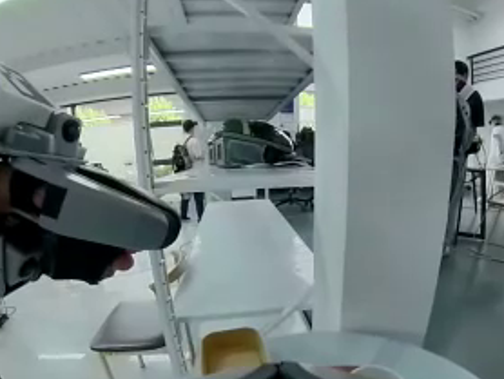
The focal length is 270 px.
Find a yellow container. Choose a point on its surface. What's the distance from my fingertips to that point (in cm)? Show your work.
Where the fingertips would meet: pixel (261, 352), depth: about 10.7 cm
Yellow container: pixel (232, 349), depth: about 52.1 cm
Ahead = object depth - fingertip depth = 52.1 - 10.7 = 41.4 cm
Right of the fingertips: about -8.4 cm
Down from the fingertips: about 20.0 cm
Distance = sqrt(ahead^2 + right^2 + down^2) = sqrt(41.4^2 + (-8.4)^2 + 20.0^2) = 46.7 cm
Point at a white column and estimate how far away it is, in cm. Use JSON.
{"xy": [376, 64], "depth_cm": 45.0}
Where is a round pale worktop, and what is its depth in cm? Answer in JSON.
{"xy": [437, 367], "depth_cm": 43.9}
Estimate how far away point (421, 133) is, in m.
0.497
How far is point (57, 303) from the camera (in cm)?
188.1
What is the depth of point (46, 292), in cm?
201.1
